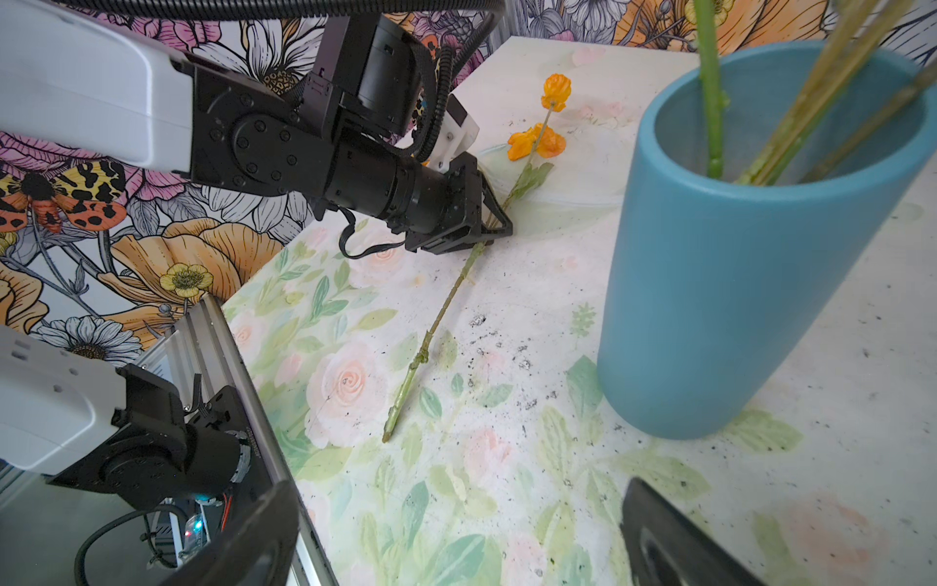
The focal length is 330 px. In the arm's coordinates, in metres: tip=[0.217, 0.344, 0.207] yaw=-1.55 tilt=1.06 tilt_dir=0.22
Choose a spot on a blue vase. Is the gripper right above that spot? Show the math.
Blue vase: pixel (733, 261)
Going straight down, the gripper lands at: (542, 517)
Gap right in the picture ≈ 0.093 m
Gap up in the picture ≈ 0.060 m
Picture right, in the arm's axes = (cos(yaw), sin(yaw)) = (cos(-1.55), sin(-1.55)) = (0.021, -1.000)
Picture up, in the arm's axes = (-sin(yaw), cos(yaw)) = (1.000, 0.021)
Move = gap right * picture right + gap up * picture up = 0.093 * (0.021, -1.000) + 0.060 * (1.000, 0.021) = (0.062, -0.092) m
New position = tip + move = (0.217, 0.344) + (0.062, -0.092) = (0.279, 0.252) m
Length of the move = sqrt(0.062^2 + (-0.092)^2) = 0.111 m
Lined up (within 0.02 m)? 0.111 >= 0.02, so no
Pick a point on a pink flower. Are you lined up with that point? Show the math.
Pink flower: pixel (486, 450)
Going straight down, the gripper lands at: (542, 517)
Gap right in the picture ≈ -0.042 m
Gap up in the picture ≈ 0.048 m
Picture right, in the arm's axes = (cos(yaw), sin(yaw)) = (cos(-1.55), sin(-1.55)) = (0.021, -1.000)
Picture up, in the arm's axes = (-sin(yaw), cos(yaw)) = (1.000, 0.021)
Move = gap right * picture right + gap up * picture up = -0.042 * (0.021, -1.000) + 0.048 * (1.000, 0.021) = (0.047, 0.043) m
New position = tip + move = (0.217, 0.344) + (0.047, 0.043) = (0.264, 0.387) m
Length of the move = sqrt(0.047^2 + 0.043^2) = 0.064 m
Lined up (within 0.02 m)? 0.064 >= 0.02, so no
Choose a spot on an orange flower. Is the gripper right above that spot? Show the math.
Orange flower: pixel (558, 88)
Going straight down, the gripper lands at: (542, 517)
Gap right in the picture ≈ 0.085 m
Gap up in the picture ≈ 0.416 m
Picture right, in the arm's axes = (cos(yaw), sin(yaw)) = (cos(-1.55), sin(-1.55)) = (0.021, -1.000)
Picture up, in the arm's axes = (-sin(yaw), cos(yaw)) = (1.000, 0.021)
Move = gap right * picture right + gap up * picture up = 0.085 * (0.021, -1.000) + 0.416 * (1.000, 0.021) = (0.418, -0.076) m
New position = tip + move = (0.217, 0.344) + (0.418, -0.076) = (0.635, 0.268) m
Length of the move = sqrt(0.418^2 + (-0.076)^2) = 0.425 m
Lined up (within 0.02 m)? 0.425 >= 0.02, so no
